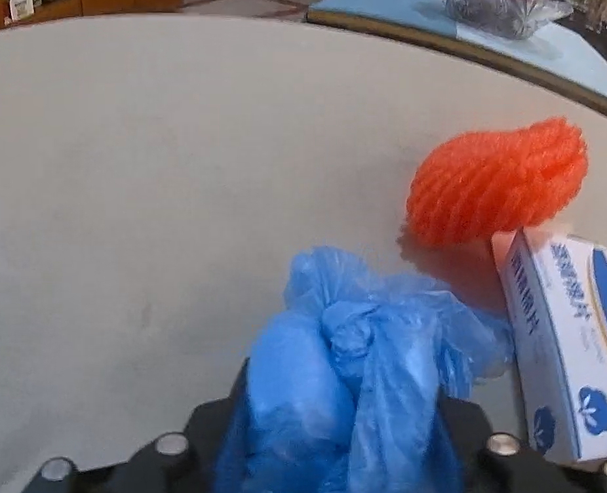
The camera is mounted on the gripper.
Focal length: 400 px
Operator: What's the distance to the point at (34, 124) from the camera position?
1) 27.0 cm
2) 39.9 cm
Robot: 1) 27.0 cm
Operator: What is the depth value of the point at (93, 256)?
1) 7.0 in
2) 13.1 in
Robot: 1) 7.0 in
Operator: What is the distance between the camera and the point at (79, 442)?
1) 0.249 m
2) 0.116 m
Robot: 2) 0.116 m
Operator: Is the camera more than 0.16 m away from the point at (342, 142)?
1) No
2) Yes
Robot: 2) Yes
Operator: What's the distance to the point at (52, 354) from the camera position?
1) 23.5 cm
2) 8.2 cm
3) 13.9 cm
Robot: 3) 13.9 cm
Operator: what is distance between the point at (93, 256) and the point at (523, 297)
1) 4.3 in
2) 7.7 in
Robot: 2) 7.7 in
